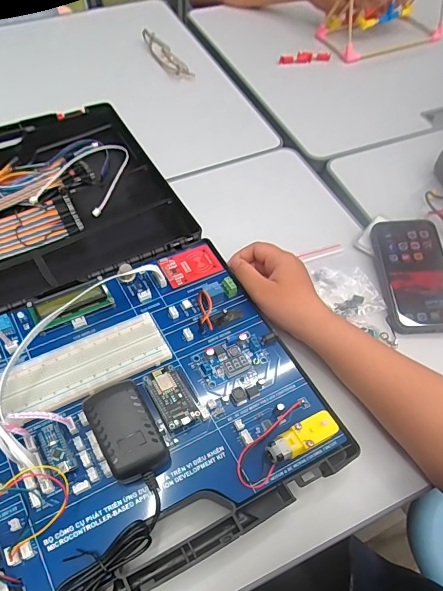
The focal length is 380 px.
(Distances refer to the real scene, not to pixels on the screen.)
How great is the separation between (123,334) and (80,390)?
68 millimetres

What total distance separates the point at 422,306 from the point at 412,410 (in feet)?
0.526

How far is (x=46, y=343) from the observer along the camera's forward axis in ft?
1.173

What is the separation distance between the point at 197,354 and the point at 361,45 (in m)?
0.787

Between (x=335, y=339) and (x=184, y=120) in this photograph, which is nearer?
(x=335, y=339)

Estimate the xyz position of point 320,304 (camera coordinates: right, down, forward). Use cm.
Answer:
(9.7, 1.8, 38.9)

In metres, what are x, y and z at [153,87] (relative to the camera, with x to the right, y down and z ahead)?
(-0.121, -0.327, 0.745)

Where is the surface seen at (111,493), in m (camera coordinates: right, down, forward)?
(-0.092, 0.168, 0.277)

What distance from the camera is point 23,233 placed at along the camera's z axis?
1.517 feet

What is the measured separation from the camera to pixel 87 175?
55.4 centimetres

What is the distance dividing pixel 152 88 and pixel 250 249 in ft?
1.467

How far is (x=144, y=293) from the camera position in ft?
1.318

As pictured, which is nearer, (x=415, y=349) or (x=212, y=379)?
(x=212, y=379)

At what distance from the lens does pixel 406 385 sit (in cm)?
33.6

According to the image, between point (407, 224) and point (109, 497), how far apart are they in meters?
0.473

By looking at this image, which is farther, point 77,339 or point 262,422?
point 77,339

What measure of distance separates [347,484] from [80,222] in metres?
0.421

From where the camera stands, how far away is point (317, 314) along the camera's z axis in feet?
1.250

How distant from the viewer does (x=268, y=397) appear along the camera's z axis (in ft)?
1.129

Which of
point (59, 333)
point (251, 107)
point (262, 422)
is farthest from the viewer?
point (251, 107)

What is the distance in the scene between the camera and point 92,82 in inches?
29.53

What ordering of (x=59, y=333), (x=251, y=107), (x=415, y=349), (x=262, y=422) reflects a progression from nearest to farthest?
(x=262, y=422) < (x=59, y=333) < (x=415, y=349) < (x=251, y=107)

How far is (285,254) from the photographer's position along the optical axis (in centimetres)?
41.4
